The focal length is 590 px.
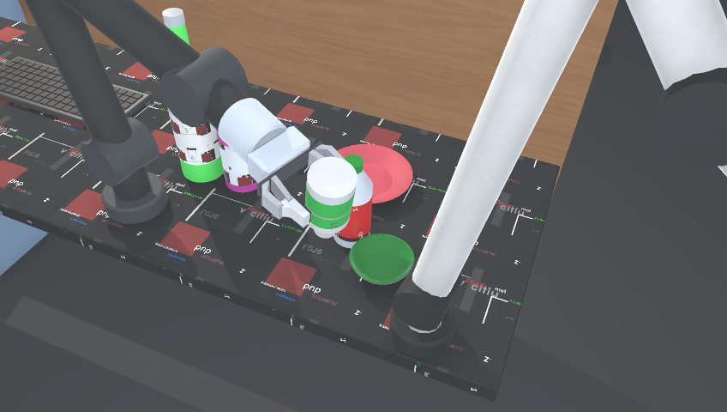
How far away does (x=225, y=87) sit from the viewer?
75.5 centimetres

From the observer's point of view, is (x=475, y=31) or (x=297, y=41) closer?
(x=475, y=31)

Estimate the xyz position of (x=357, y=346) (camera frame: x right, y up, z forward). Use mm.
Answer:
(-8, -199, 845)

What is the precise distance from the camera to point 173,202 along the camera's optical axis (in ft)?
3.343

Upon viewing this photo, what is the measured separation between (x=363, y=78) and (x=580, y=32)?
959 millimetres

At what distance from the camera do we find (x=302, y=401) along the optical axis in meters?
1.635

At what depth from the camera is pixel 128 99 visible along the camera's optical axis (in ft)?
3.983

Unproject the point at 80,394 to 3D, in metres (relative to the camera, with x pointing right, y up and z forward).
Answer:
(-0.776, -0.516, 1.630)

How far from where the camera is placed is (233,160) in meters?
0.993

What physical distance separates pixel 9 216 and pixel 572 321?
5.079 ft

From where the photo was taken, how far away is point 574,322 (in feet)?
6.081

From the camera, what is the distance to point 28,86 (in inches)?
48.55

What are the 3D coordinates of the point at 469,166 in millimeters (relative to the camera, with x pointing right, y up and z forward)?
(105, 39, 590)

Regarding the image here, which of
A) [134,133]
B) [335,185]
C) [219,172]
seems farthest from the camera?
[219,172]

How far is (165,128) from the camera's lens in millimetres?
1171

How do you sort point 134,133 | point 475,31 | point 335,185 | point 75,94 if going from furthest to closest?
point 475,31
point 134,133
point 75,94
point 335,185

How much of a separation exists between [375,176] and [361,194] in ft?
0.663

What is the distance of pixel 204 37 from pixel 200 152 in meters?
0.619

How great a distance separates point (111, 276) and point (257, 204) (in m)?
1.130

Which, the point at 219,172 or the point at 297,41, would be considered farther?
the point at 297,41

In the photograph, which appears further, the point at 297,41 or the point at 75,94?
the point at 297,41

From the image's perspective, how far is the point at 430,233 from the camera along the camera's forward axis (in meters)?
0.694

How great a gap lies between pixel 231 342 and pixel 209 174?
0.856m
